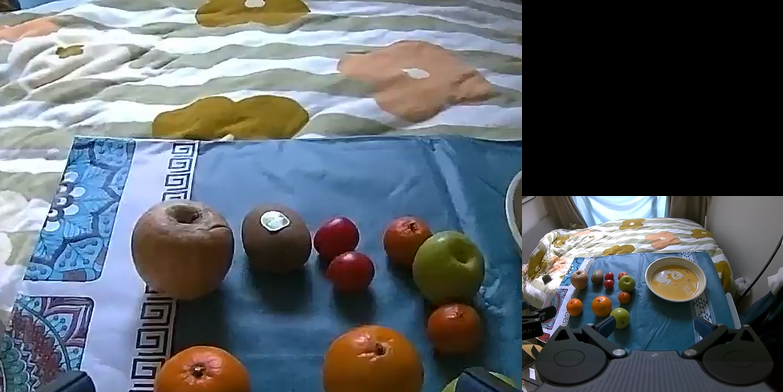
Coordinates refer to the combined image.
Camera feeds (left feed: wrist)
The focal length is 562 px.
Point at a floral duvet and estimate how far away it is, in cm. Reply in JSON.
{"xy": [207, 63], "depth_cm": 105.1}
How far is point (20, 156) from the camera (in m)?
0.877
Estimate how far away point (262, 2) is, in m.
1.220
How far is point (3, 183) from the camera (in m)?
0.821
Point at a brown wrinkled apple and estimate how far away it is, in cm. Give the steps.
Position in the image: (183, 250)
Edge pixels: (131, 251), (234, 251)
Span in pixels = 234 − 131 = 103 px
Physical span ≈ 7.0 cm
Distance = focal length × physical span / span in pixels = 562 × 7.0 / 103 = 38.2 cm
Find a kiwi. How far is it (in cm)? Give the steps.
Position in the image: (275, 236)
Edge pixels: (276, 205), (276, 275)
Span in pixels = 275 − 205 = 70 px
Physical span ≈ 5.2 cm
Distance = focal length × physical span / span in pixels = 562 × 5.2 / 70 = 41.7 cm
